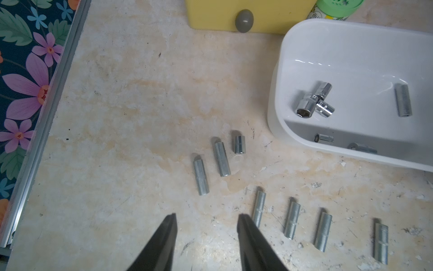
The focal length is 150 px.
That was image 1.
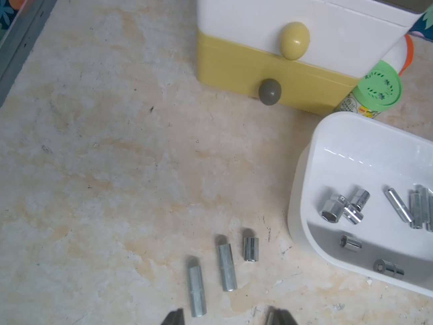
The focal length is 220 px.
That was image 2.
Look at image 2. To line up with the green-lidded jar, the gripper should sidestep right.
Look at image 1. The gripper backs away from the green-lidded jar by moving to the left.
